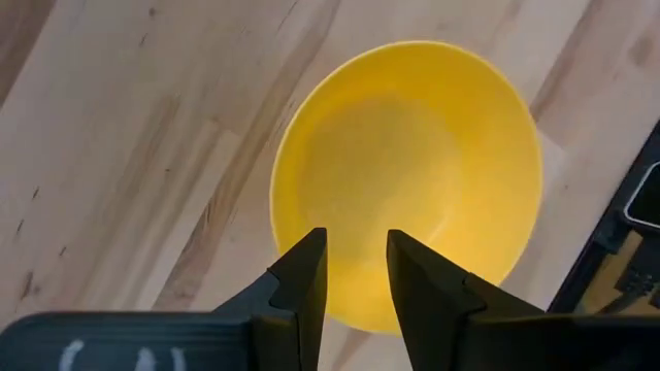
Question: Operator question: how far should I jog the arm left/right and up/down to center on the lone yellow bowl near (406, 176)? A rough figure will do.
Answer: 28 millimeters right; 1 millimeter up

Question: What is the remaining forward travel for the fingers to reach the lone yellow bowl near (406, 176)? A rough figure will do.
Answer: About 70 millimeters

